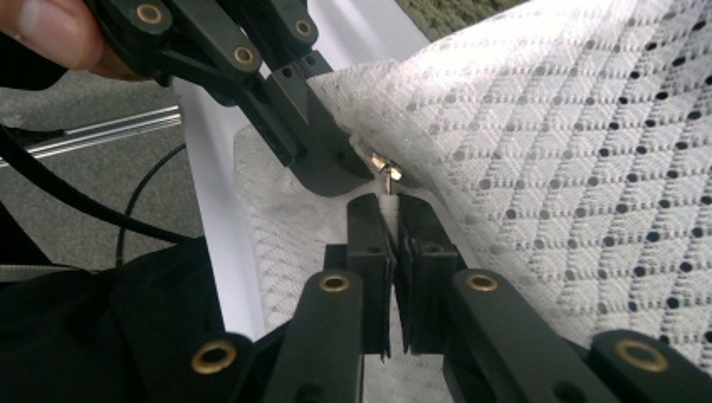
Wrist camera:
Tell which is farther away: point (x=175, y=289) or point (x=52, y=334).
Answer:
point (x=175, y=289)
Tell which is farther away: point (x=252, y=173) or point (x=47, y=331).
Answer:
point (x=47, y=331)
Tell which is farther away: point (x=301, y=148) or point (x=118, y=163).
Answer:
point (x=118, y=163)
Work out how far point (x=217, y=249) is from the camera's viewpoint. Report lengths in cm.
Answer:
15.2
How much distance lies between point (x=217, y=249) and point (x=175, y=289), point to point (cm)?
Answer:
10.9
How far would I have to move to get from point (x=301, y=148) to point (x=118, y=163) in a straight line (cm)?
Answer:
110.3
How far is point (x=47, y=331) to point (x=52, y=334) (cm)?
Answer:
0.4
